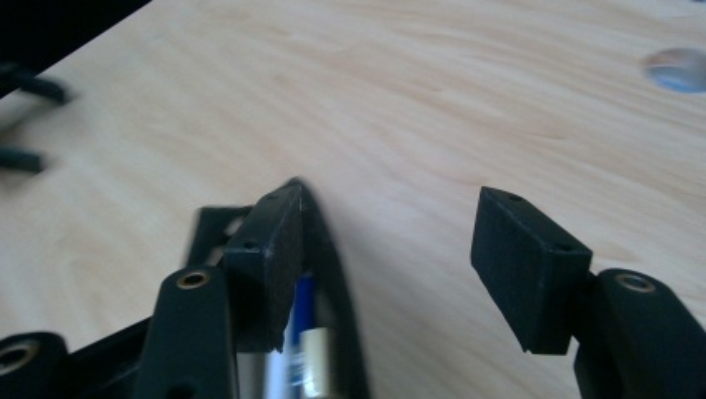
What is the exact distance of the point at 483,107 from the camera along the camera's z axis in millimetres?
277

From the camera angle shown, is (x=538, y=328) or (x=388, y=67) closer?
(x=538, y=328)

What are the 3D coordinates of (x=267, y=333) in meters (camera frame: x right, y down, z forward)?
(-0.018, 0.029, 0.077)

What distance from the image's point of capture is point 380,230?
0.237 m

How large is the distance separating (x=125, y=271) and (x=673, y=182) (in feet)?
1.195

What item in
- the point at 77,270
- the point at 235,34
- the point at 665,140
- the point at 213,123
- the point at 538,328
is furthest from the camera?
the point at 235,34

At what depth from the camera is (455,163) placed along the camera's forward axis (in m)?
0.254

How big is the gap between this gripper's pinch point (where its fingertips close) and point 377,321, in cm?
11.4

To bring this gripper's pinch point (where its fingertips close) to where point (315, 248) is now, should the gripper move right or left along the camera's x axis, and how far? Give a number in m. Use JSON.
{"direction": "left", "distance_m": 0.026}

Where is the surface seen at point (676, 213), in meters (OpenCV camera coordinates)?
(0.190, 0.009, 0.210)

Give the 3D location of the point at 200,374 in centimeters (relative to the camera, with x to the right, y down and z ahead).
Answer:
(-2.1, 2.5, 5.0)

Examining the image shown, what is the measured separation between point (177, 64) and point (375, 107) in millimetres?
232

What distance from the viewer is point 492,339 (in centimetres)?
19.2

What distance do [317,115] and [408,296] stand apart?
0.169 metres

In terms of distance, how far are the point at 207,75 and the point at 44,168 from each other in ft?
0.559

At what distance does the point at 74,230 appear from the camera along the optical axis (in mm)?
283

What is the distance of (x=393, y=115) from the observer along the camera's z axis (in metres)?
0.289

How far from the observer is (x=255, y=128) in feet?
1.010

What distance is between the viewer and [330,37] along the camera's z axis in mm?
360

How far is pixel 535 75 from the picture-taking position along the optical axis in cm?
28.6

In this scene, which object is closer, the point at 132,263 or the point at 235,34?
the point at 132,263

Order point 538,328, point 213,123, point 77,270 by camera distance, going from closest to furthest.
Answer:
point 538,328 < point 77,270 < point 213,123

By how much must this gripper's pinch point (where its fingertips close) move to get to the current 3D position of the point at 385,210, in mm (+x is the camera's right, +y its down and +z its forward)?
(13, 1, 132)

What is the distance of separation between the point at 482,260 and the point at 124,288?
0.801 feet

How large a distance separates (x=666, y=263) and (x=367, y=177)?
18.1cm

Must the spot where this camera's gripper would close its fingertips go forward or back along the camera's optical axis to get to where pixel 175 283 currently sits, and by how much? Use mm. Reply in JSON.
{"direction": "back", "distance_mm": 44}

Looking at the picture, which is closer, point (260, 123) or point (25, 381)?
point (25, 381)
